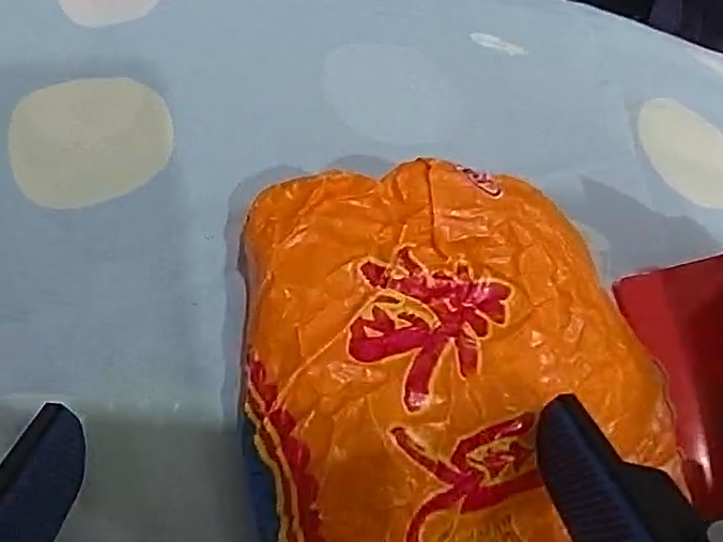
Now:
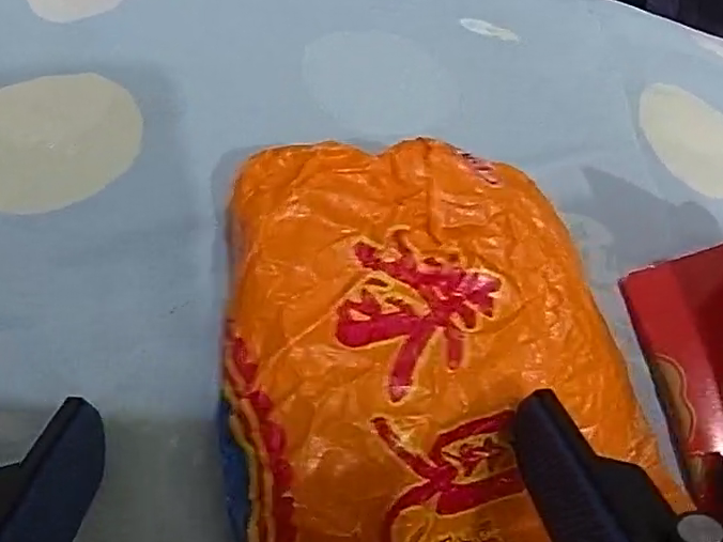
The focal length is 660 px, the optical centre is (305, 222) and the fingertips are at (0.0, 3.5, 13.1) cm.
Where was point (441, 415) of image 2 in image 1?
[459, 420]
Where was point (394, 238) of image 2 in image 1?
[401, 256]
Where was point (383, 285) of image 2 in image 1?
[394, 302]
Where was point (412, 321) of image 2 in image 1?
[424, 334]
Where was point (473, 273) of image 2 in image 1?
[481, 283]
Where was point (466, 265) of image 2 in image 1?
[475, 276]
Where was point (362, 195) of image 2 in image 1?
[366, 217]
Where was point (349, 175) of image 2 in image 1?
[352, 201]
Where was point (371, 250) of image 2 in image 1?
[379, 269]
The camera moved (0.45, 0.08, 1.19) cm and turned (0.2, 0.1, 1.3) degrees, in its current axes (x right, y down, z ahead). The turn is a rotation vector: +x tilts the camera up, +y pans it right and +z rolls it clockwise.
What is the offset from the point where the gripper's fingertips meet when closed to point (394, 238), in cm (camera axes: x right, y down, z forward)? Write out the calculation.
Same point in image 1: (401, 256)
Lens distortion: too large to triangulate
Depth by eye ≈ 11.8 cm
Right of the camera = (x − centre x) × depth / focal length = (394 − 305) × 11.8 / 660 = 1.6 cm
Down from the camera = (y − centre y) × depth / focal length = (238 − 222) × 11.8 / 660 = 0.3 cm
Offset = (right, down, depth) − fingertips = (1.6, 0.3, 11.8) − (0.0, 3.5, 13.1) = (1.6, -3.2, -1.3) cm
Is that point where the fingertips would close? no
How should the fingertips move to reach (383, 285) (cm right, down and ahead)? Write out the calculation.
Same point in image 1: (394, 302)
Lens distortion: too large to triangulate
Depth by eye ≈ 11.4 cm
Right of the camera = (x − centre x) × depth / focal length = (383 − 305) × 11.4 / 660 = 1.3 cm
Down from the camera = (y − centre y) × depth / focal length = (285 − 222) × 11.4 / 660 = 1.1 cm
Offset = (right, down, depth) − fingertips = (1.3, 1.1, 11.4) − (0.0, 3.5, 13.1) = (1.3, -2.4, -1.7) cm
Is that point where the fingertips would close? no
